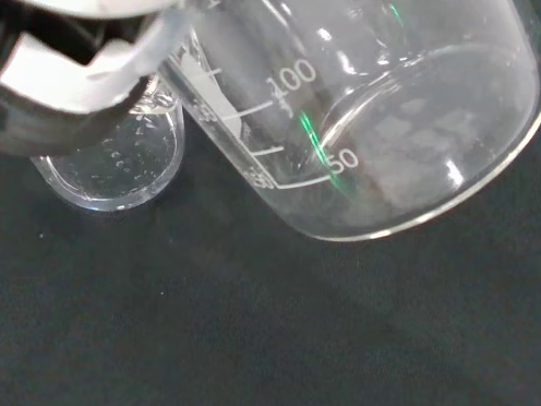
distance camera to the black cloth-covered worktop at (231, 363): 27.2 cm.
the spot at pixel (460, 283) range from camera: 28.9 cm.
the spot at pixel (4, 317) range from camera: 27.2 cm.
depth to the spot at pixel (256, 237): 28.9 cm.
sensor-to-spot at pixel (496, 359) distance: 28.0 cm.
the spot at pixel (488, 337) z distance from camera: 28.2 cm.
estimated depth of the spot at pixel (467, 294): 28.8 cm.
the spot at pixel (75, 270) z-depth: 28.0 cm.
